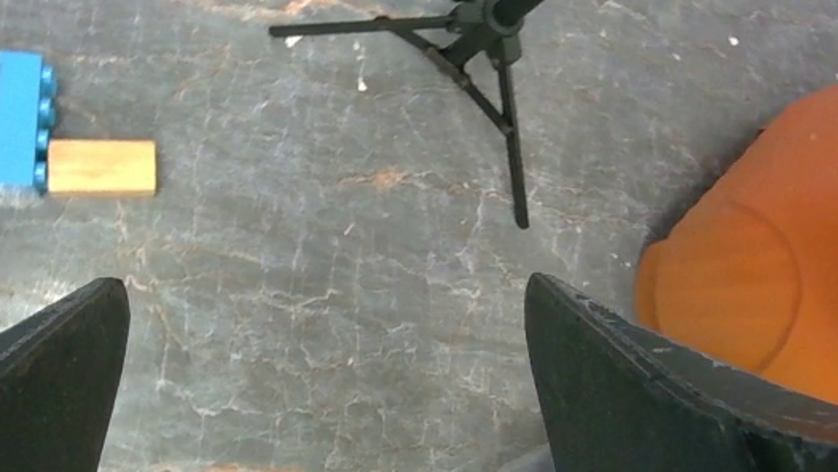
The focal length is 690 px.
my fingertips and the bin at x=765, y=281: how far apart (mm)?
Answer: Roughly 275 millimetres.
